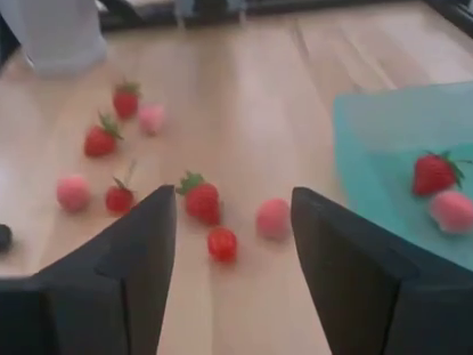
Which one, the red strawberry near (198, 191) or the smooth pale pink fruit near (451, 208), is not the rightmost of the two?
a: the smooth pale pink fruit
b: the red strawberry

b

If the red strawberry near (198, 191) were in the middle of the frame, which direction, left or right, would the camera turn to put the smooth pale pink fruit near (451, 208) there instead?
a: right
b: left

a

